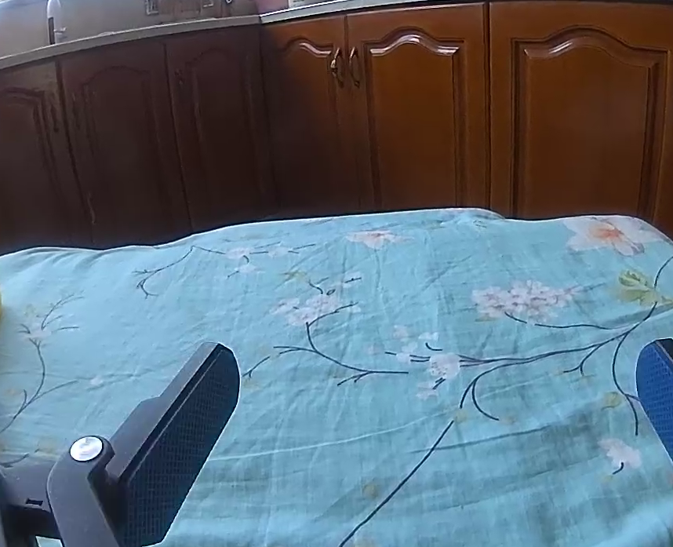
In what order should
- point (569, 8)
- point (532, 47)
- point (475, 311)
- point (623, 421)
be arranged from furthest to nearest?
point (532, 47) > point (569, 8) > point (475, 311) > point (623, 421)

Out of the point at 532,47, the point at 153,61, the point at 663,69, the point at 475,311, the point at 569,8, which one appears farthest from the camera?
the point at 153,61

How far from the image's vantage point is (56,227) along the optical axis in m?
1.28

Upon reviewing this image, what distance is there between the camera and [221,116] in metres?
1.52

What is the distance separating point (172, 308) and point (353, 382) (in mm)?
186

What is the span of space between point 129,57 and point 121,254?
41.36 inches

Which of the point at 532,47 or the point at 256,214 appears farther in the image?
the point at 256,214

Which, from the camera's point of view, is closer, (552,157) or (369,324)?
(369,324)

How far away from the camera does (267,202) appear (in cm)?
173.3

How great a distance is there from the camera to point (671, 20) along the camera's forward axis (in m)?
0.59

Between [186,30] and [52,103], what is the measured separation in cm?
48.2

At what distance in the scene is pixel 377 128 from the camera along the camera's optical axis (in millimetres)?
1249

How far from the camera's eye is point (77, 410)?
0.29 m

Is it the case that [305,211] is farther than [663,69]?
Yes

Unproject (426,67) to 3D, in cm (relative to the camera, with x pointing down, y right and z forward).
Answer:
(-48.1, 20.1, 105.0)

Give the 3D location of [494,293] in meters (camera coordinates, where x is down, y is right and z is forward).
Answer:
(0.017, 0.121, 0.360)

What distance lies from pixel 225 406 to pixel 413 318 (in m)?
0.25

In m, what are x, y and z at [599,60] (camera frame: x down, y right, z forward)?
(-0.390, 0.476, 0.733)

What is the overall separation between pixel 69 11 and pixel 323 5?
3.351ft

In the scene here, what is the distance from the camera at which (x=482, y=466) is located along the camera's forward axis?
21.8cm

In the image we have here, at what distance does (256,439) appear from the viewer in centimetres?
25.7

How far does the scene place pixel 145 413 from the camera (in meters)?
0.09

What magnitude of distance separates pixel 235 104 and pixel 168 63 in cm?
28.4
